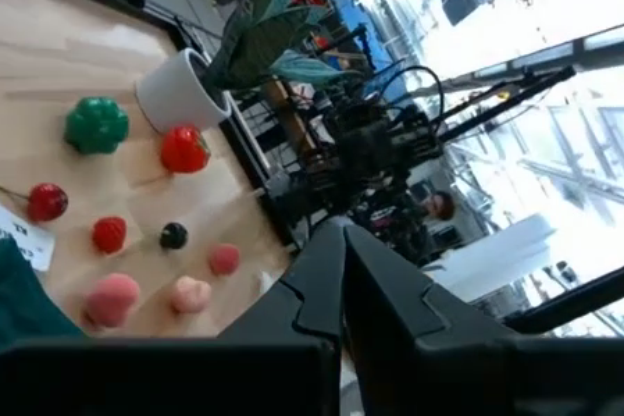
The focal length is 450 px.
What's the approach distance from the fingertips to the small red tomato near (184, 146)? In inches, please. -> about 14.7 in
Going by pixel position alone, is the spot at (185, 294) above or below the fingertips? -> below
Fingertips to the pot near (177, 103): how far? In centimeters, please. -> about 44.8 cm
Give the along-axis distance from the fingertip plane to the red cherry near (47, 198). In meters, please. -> about 0.166 m
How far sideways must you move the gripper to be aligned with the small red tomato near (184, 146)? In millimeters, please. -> 147 mm left
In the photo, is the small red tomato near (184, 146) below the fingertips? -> no
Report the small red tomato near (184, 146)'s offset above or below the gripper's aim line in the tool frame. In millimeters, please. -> 89 mm down
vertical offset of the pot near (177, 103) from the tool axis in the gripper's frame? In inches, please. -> 1.9 in down
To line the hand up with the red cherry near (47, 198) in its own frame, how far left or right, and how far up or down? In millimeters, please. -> 178 mm left; 60 mm down
